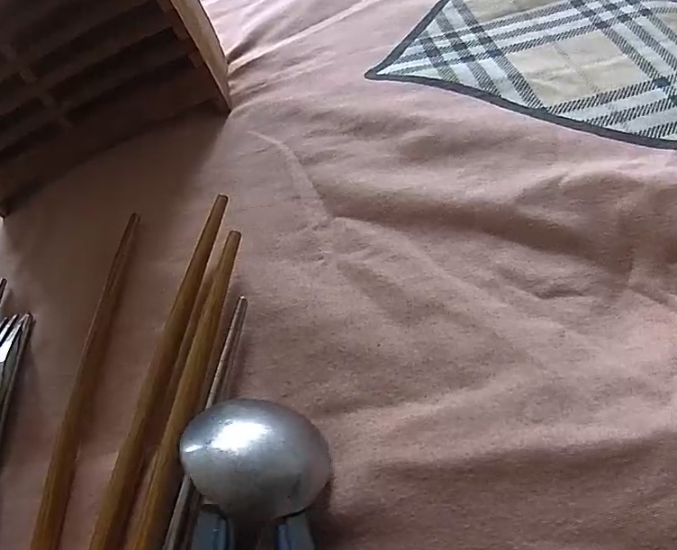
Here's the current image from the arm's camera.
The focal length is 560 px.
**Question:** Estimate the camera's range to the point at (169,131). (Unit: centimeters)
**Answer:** 25

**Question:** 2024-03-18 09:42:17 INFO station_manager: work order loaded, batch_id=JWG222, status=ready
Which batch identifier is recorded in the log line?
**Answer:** JWG222

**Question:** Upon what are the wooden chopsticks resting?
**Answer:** The wooden chopsticks are resting on a wrinkled pink cloth.

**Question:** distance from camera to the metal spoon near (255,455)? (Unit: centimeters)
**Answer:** 11

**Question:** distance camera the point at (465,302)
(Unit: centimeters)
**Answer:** 15

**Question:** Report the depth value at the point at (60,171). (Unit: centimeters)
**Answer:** 25

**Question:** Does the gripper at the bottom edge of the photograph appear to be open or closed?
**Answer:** It appears to be at least partly open, as there is a gap between its two tips.

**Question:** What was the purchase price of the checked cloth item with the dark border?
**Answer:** The photograph cannot show that.

